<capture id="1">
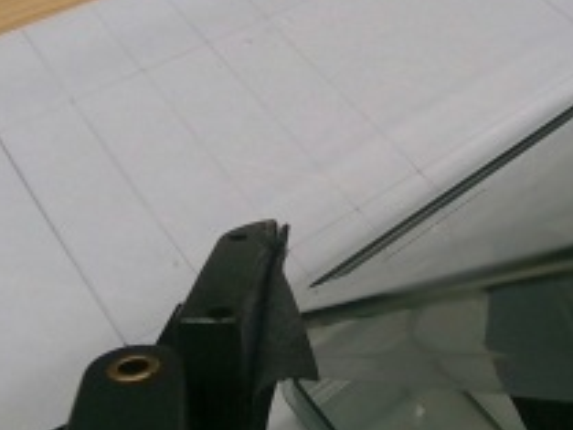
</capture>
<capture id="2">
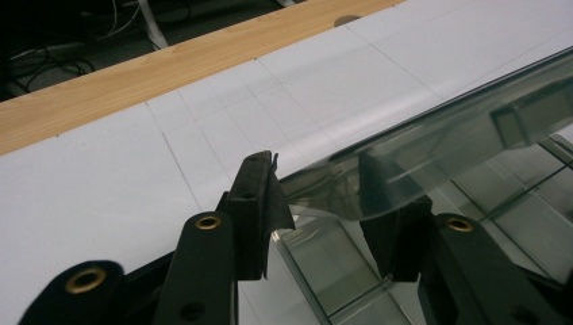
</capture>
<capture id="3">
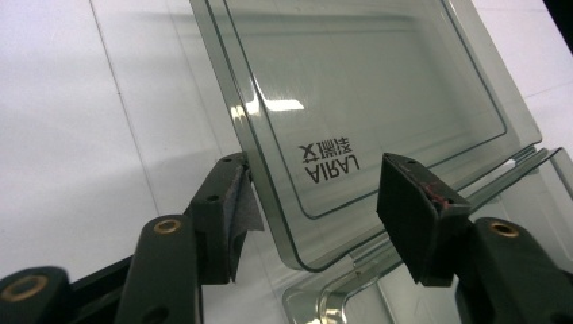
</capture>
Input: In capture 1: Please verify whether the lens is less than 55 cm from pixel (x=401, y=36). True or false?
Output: True
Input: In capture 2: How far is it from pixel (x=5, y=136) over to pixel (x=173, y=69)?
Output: Approx. 16.8 cm
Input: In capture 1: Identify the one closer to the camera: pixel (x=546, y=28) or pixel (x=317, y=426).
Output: Pixel (x=317, y=426)
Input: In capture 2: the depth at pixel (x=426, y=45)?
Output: Approx. 32.5 cm
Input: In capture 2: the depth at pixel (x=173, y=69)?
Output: Approx. 32.7 cm
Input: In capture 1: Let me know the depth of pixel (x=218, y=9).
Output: Approx. 34.1 cm
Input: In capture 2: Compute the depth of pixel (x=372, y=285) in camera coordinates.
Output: Approx. 18.4 cm
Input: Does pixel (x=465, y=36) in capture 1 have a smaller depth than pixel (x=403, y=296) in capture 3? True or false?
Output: False
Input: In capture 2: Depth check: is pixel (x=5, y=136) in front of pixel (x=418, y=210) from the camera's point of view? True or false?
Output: False
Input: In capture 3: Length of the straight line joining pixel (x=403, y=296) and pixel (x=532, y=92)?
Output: Approx. 27.4 cm
